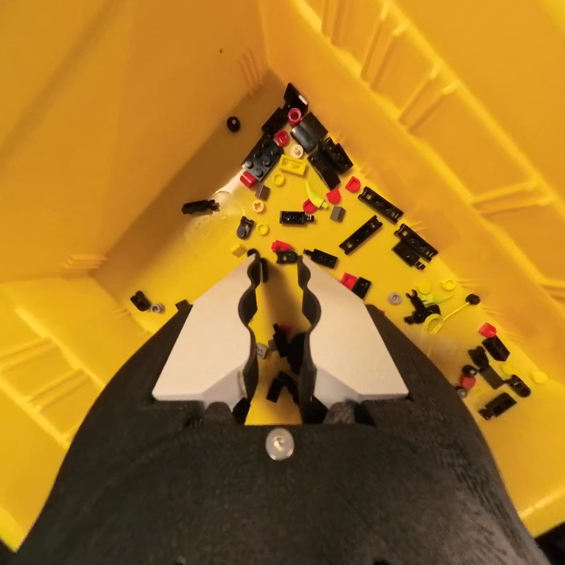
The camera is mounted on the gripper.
* **the point at (279, 335) distance from viewpoint (cm):** 16
* **the point at (176, 195) z-depth (cm):** 16
* **farther one between the point at (486, 536) and the point at (134, 369):** point at (134, 369)
* **the point at (448, 416) camera depth (cm):** 6
* **the point at (279, 335) → the point at (134, 369) length (cm):** 10
* **measured depth of the point at (539, 412) (cm):** 14
* **the point at (21, 383) depth (cm):** 11
